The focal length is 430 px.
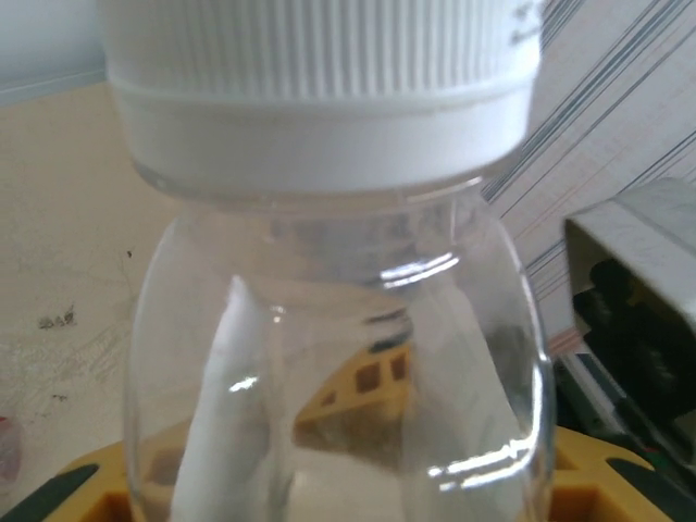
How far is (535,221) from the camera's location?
1.750ft

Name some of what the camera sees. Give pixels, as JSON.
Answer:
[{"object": "ribbed white cap", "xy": [317, 98]}, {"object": "clear bottle", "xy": [327, 360]}]

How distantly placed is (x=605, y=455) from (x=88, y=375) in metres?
0.416

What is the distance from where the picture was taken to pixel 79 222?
18.06 inches

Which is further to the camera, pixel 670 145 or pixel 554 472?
pixel 670 145

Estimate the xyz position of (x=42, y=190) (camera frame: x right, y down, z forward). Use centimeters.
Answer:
(-33.1, -7.4, 46.2)

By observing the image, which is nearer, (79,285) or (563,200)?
(79,285)

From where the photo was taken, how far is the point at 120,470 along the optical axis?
63mm

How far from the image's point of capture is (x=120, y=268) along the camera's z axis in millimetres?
449

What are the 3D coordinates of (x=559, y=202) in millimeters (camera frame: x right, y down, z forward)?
(261, -67, 509)

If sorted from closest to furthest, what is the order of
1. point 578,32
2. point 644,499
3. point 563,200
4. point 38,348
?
1. point 644,499
2. point 38,348
3. point 578,32
4. point 563,200

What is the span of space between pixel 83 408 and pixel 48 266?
0.493 feet

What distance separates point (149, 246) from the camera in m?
0.479

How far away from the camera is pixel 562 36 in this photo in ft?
1.390

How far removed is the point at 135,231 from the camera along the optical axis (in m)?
0.483

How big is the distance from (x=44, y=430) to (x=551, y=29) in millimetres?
591

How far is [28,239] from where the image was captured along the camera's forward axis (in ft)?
1.388
